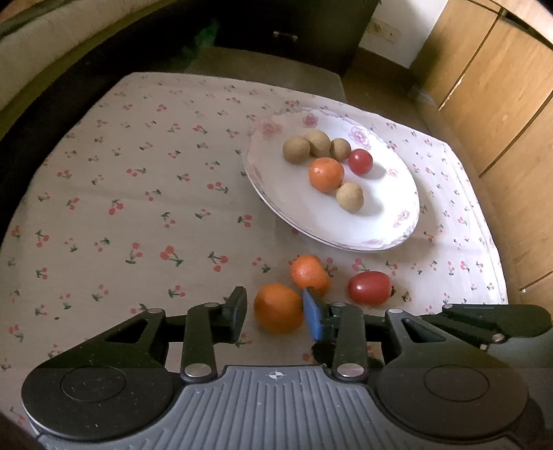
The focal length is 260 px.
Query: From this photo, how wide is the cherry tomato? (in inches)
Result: 1
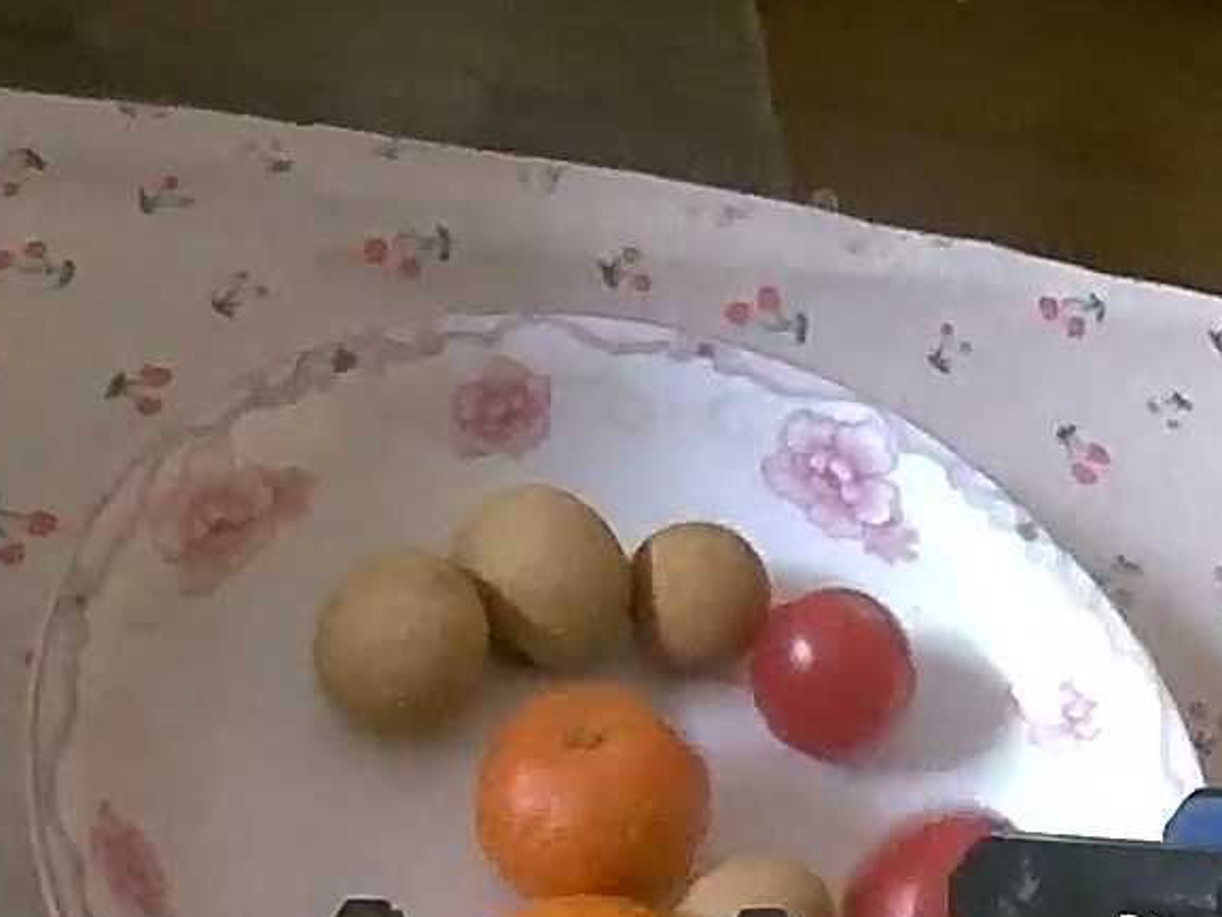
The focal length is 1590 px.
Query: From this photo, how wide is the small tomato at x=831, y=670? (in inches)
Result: 1
